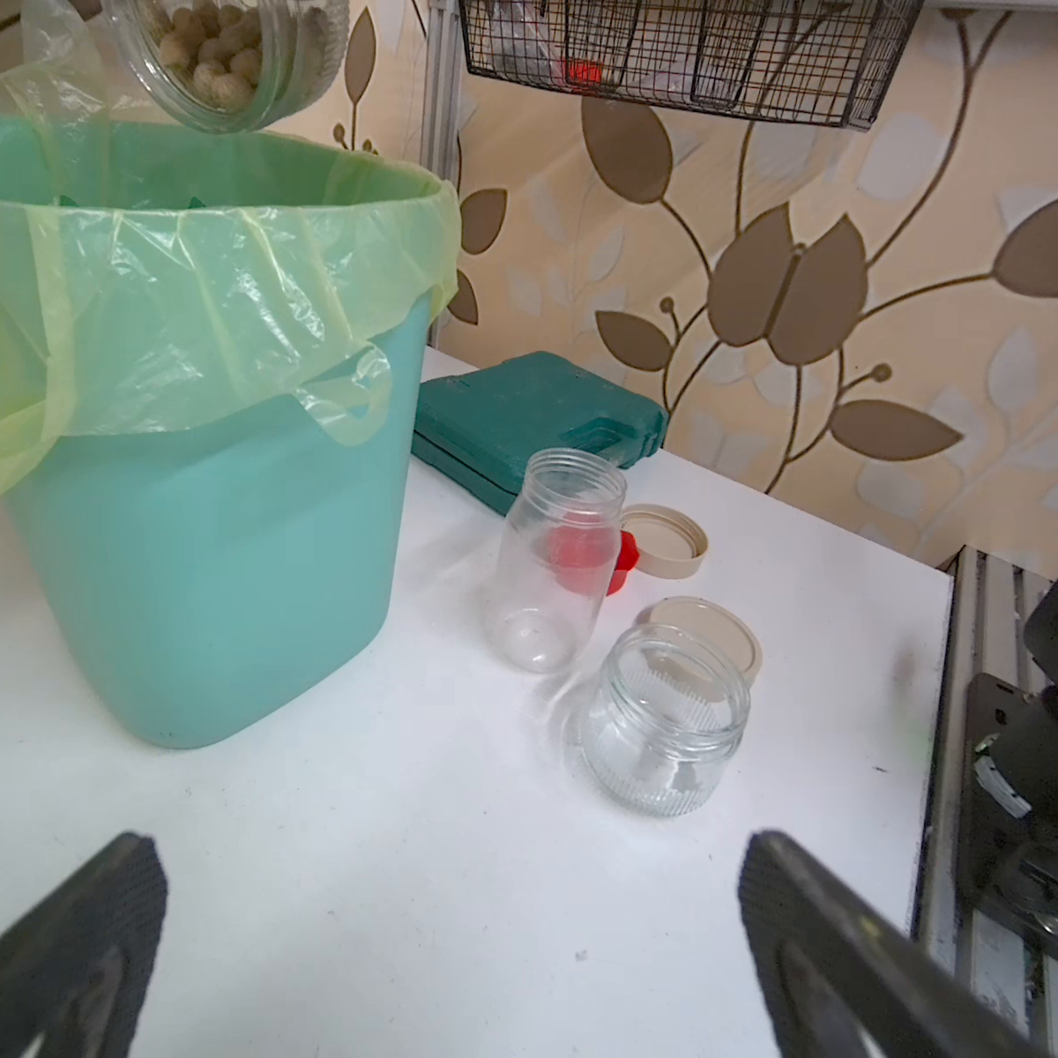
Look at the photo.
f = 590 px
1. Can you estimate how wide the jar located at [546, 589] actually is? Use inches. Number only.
3
